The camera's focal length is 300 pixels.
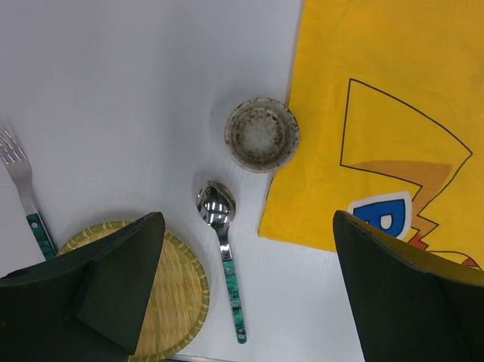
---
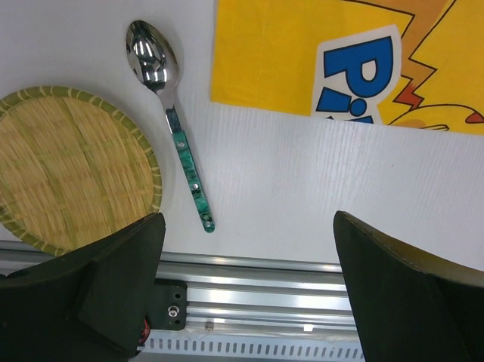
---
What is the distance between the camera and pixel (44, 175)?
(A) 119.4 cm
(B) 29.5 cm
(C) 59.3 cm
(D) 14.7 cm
(B) 29.5 cm
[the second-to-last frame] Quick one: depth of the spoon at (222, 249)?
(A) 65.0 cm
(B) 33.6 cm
(B) 33.6 cm
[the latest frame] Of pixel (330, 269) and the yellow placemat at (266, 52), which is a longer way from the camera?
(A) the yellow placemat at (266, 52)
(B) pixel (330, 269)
(B) pixel (330, 269)
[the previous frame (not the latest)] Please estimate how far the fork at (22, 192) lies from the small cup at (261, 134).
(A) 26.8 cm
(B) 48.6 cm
(A) 26.8 cm
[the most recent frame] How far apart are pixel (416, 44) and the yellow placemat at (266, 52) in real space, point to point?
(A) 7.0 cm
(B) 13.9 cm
(B) 13.9 cm
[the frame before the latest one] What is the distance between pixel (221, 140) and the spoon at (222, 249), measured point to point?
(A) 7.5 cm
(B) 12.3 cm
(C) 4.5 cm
(B) 12.3 cm
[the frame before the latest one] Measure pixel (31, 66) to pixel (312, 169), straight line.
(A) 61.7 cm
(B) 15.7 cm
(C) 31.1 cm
(C) 31.1 cm
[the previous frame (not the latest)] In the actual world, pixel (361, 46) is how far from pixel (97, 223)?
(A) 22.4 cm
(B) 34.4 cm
(B) 34.4 cm
